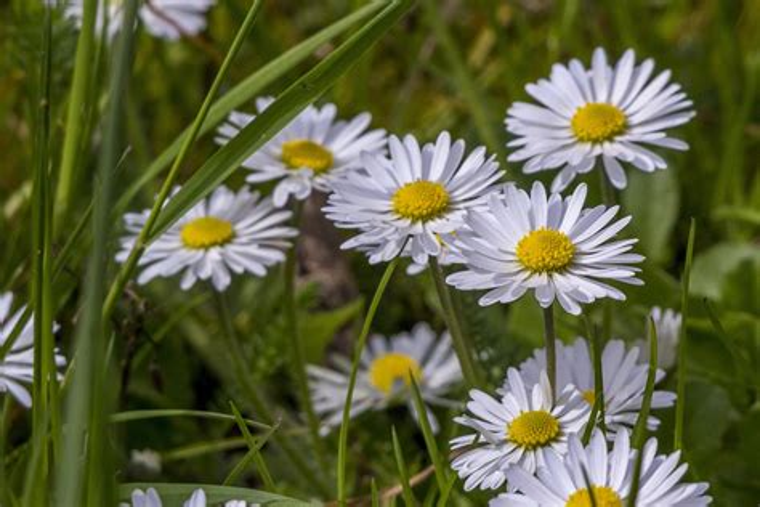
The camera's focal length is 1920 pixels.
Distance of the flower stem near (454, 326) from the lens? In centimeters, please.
Around 24.0 centimeters.
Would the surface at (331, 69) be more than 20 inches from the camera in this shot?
No.
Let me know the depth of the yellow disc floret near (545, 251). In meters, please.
Around 0.227 meters.
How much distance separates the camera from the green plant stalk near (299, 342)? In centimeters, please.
Around 27.6 centimeters.
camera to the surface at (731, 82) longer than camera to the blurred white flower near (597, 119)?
Yes.
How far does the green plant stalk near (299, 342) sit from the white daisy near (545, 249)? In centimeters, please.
Around 5.9 centimeters.
